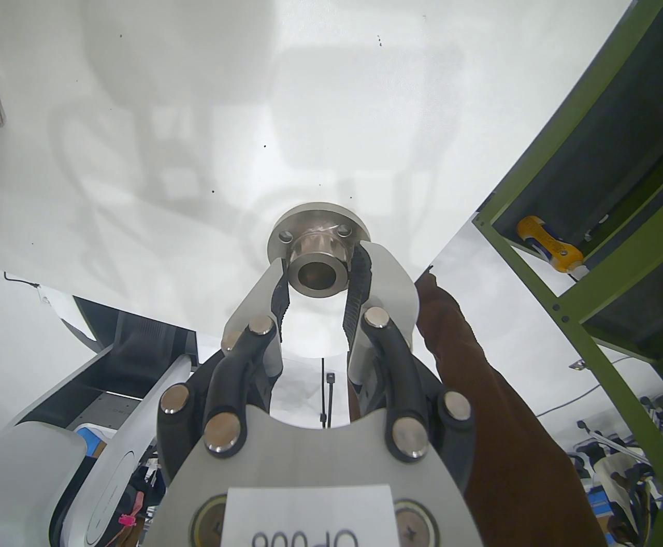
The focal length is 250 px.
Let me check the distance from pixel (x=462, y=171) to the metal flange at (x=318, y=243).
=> roughly 7.3 cm
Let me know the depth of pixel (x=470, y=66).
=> roughly 8.2 cm
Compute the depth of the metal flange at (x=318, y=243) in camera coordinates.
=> roughly 11.9 cm
